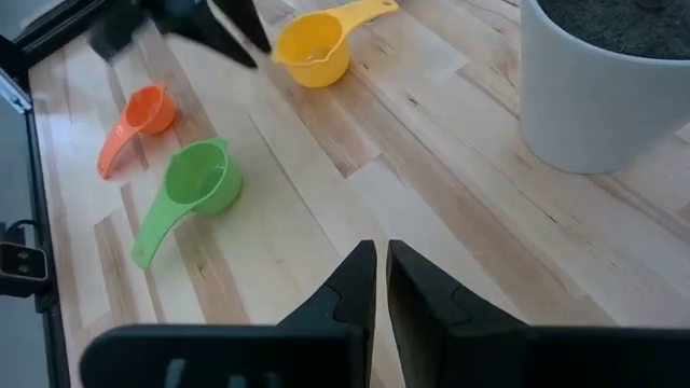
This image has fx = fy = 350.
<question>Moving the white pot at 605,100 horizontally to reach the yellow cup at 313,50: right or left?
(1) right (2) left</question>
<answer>(2)</answer>
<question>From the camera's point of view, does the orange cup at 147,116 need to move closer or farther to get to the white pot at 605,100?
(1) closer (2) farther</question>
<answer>(1)</answer>
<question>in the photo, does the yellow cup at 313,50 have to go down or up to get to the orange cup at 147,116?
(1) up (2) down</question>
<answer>(2)</answer>
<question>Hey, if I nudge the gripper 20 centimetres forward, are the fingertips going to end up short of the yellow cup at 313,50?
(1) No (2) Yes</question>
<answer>(2)</answer>
